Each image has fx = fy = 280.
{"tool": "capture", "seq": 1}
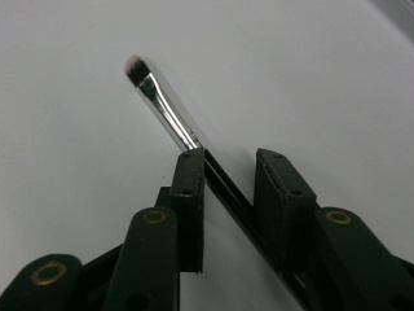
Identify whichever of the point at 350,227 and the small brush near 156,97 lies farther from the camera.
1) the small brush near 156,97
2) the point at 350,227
1
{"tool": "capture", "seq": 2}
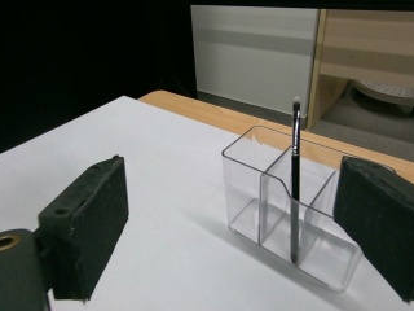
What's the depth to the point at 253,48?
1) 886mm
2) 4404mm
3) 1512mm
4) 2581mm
3
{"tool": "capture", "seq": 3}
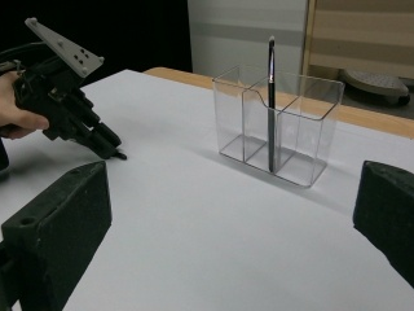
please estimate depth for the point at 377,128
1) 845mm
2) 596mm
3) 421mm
3
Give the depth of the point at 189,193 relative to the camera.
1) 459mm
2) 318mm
2
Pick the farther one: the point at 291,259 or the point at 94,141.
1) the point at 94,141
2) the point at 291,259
1
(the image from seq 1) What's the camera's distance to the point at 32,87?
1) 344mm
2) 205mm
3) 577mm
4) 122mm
4
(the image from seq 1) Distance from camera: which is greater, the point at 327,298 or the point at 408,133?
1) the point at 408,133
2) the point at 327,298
1
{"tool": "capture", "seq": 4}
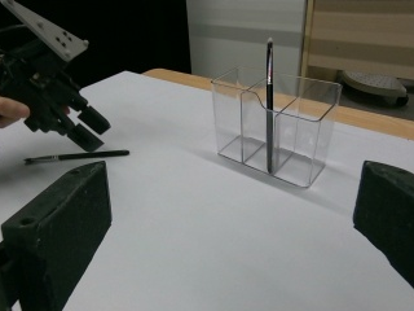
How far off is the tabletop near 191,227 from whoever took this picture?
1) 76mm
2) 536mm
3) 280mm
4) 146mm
3
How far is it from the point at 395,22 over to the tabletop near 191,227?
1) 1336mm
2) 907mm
1
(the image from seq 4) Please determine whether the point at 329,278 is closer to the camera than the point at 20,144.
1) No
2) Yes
2
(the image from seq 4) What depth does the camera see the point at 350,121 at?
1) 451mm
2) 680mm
1
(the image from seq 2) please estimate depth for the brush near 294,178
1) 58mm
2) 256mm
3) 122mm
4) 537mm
2
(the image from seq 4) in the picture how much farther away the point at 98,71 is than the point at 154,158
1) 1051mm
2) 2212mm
1
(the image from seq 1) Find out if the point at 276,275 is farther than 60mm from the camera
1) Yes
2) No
1
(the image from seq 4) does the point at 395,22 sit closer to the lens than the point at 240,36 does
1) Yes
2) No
1
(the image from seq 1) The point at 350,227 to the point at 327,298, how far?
17mm
